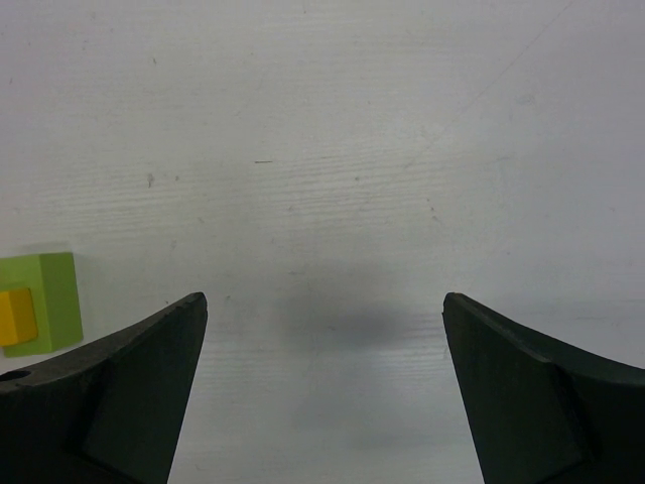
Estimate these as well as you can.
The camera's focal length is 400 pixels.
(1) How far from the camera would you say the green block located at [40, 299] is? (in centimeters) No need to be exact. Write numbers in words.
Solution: Nineteen centimetres.
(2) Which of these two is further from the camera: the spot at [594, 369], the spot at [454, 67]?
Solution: The spot at [454, 67].
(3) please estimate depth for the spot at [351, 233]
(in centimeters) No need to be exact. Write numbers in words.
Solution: Twenty-one centimetres.
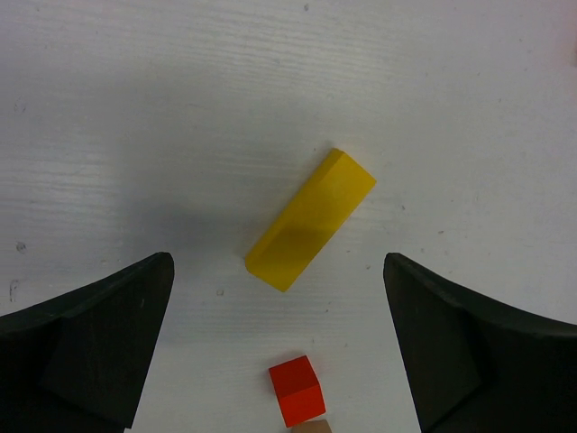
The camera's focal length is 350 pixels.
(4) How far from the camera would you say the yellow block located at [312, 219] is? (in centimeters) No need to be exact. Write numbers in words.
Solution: Seventeen centimetres.
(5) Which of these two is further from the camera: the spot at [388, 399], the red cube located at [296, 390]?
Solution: The spot at [388, 399].
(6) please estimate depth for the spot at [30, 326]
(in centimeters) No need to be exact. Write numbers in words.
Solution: Seven centimetres.
